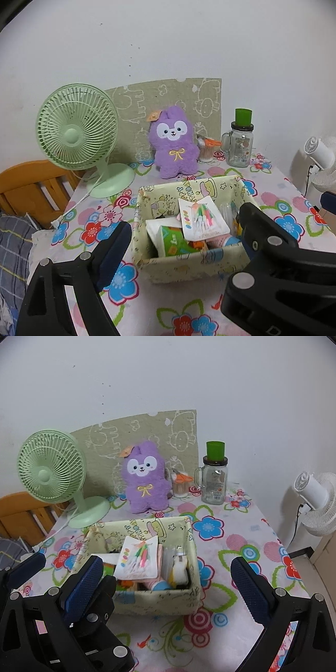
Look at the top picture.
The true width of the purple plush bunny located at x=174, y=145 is 0.127 meters.
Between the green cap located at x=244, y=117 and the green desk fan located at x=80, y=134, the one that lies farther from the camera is the green cap.
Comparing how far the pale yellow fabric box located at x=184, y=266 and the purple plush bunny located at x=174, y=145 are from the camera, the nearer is the pale yellow fabric box.
